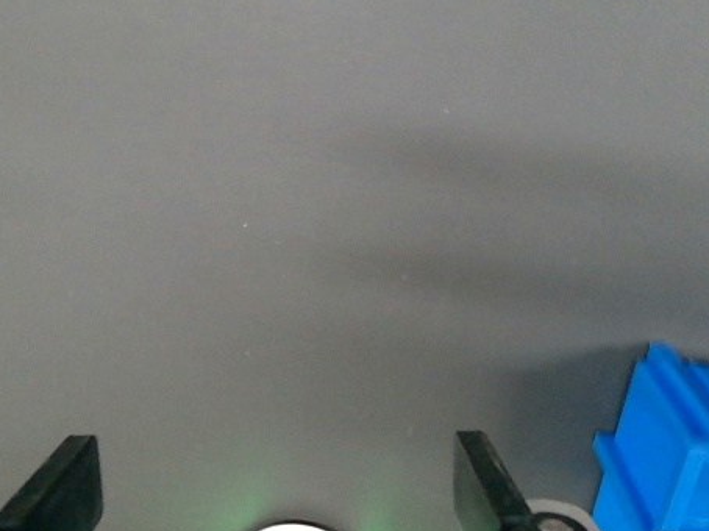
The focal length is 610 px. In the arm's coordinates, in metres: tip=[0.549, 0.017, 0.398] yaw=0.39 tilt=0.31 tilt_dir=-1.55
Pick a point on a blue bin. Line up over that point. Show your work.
Blue bin: pixel (706, 456)
Where the gripper would land: (356, 146)
Offset right in the picture ~ 0.277 m
Offset up in the picture ~ -0.208 m
Picture right, in the arm's axes = (cos(yaw), sin(yaw)) = (cos(0.39), sin(0.39)) = (0.925, 0.380)
Picture up, in the arm's axes = (-sin(yaw), cos(yaw)) = (-0.380, 0.925)
Move = offset right * picture right + offset up * picture up = 0.277 * (0.925, 0.380) + (-0.208) * (-0.380, 0.925) = (0.335, -0.087) m
Goal = tip + move = (0.549, 0.017) + (0.335, -0.087) = (0.884, -0.070) m
Length of the move = sqrt(0.335**2 + (-0.087)**2) = 0.346 m
Lined up before the move (within 0.02 m)? 0.346 >= 0.02, so no
